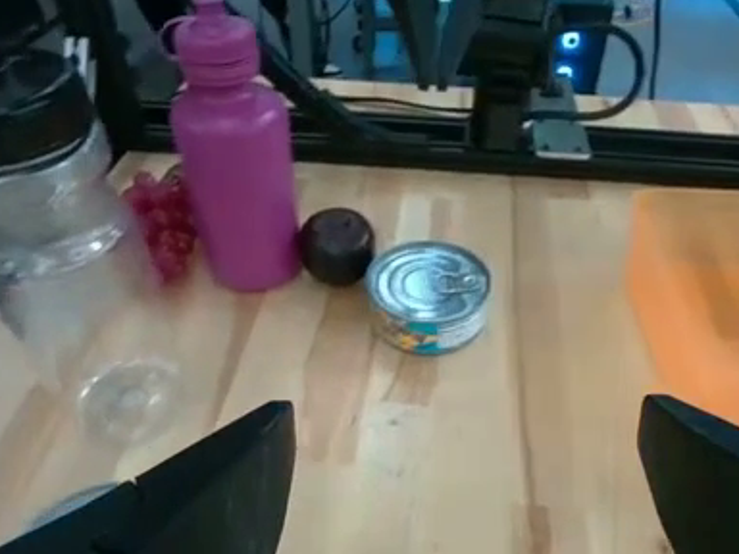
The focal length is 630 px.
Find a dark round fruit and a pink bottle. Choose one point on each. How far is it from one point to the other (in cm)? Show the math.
Dark round fruit: pixel (337, 233), depth ≈ 44.4 cm
Pink bottle: pixel (229, 116), depth ≈ 37.7 cm
Offset in the image plane ≈ 8.3 cm
Depth offset = 44.4 − 37.7 = 6.7 cm
Straight-line distance = √(offset in the image plane² + depth offset²) = √(8.3² + 6.7²) = 10.7 cm
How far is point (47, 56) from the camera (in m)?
0.253
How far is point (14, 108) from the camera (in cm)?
23.0
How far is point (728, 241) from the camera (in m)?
0.486
